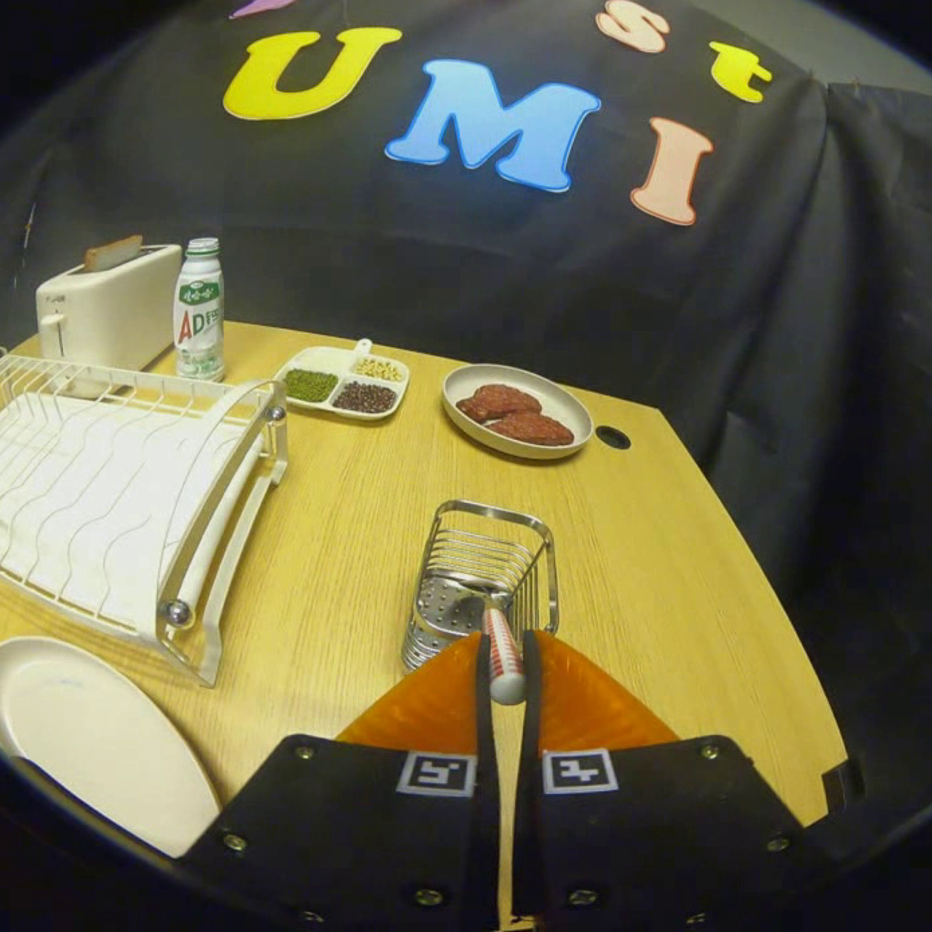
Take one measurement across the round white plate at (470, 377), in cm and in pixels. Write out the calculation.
Actual span ≈ 19.8 cm
Opposite edges: (443, 388), (589, 436)
Apparent span = sqrt((589 - 443)^2 + (436 - 388)^2) = 154 px
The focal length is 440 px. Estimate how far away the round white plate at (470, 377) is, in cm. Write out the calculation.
Depth = focal length * actual span / apparent span = 440 * 19.8 / 154 = 56.6 cm
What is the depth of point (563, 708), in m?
0.092
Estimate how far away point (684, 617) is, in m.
0.345
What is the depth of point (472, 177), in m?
0.621
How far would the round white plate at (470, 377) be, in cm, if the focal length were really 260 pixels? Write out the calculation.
Depth = focal length * actual span / apparent span = 260 * 19.8 / 154 = 33.4 cm
